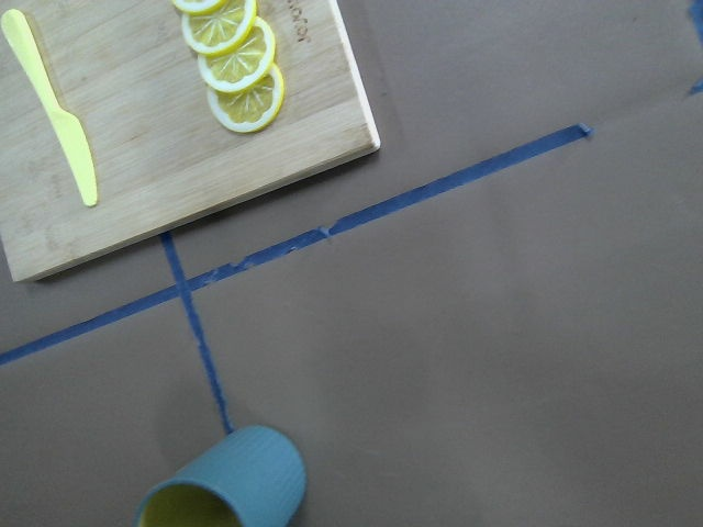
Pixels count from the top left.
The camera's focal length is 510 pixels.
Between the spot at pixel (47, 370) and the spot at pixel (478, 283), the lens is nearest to the spot at pixel (478, 283).
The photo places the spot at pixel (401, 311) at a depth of 36.5 centimeters.
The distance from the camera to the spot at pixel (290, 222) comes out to 38.2 centimeters.
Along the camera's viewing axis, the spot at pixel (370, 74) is 36.1 centimeters out.
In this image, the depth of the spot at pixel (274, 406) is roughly 39.4 centimeters.
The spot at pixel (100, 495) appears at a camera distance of 44.1 centimeters.
